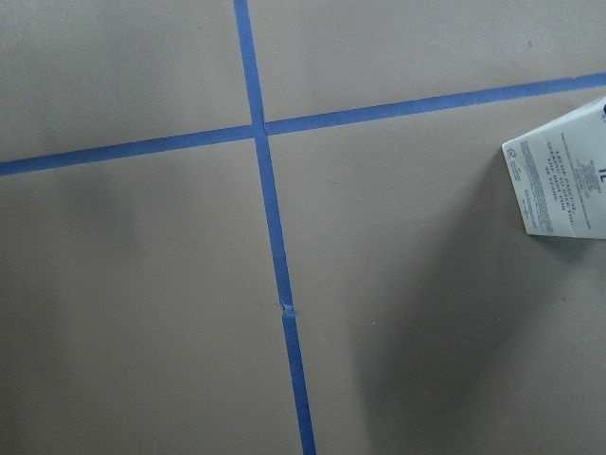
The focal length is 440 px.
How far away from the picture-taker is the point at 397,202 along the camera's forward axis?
32.3cm

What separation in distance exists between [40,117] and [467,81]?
1.020ft

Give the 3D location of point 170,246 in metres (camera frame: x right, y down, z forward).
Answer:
(-0.097, 0.012, 0.323)

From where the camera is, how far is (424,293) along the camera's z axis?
1.070 ft

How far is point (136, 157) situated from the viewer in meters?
0.320

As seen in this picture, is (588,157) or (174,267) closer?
(588,157)

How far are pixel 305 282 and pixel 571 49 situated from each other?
258mm

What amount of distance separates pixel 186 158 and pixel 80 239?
9.8 centimetres

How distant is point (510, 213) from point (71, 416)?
1.177 ft

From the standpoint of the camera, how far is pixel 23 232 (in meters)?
0.322

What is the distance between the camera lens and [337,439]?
33.0 cm

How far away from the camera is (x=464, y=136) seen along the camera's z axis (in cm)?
32.1

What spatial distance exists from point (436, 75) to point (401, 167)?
0.233ft

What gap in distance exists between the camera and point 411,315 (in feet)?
1.072

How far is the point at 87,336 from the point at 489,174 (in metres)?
0.318

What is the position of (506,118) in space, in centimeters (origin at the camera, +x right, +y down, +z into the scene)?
(14.8, -8.2, 32.1)

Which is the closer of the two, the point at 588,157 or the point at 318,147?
the point at 588,157

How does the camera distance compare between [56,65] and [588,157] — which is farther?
[56,65]

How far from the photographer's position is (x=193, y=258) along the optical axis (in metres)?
0.324

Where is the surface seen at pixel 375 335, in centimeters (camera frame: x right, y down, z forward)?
(5.3, 7.8, 32.7)

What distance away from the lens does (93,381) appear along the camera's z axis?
0.326 m
